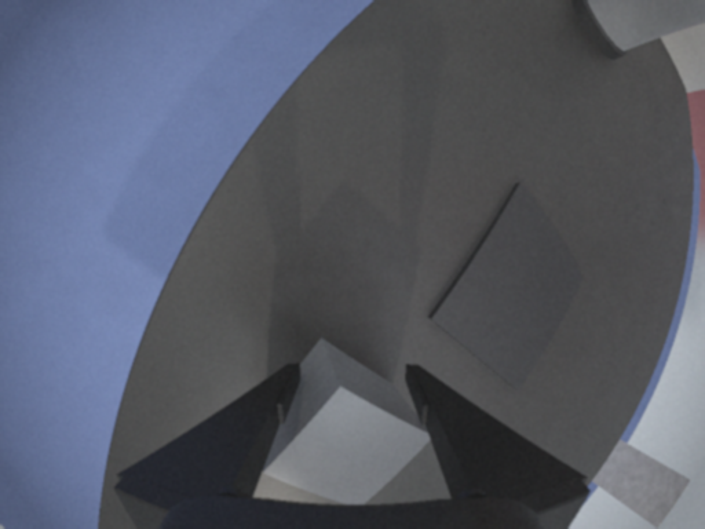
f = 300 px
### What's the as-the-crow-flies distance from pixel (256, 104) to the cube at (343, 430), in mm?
1080 mm

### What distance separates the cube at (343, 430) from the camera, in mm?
93 mm

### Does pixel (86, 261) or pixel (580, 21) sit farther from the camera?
pixel (86, 261)

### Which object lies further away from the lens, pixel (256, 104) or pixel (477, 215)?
pixel (256, 104)

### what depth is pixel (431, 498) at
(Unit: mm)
171 mm

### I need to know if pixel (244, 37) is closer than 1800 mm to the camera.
yes

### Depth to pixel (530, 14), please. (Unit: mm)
152 mm

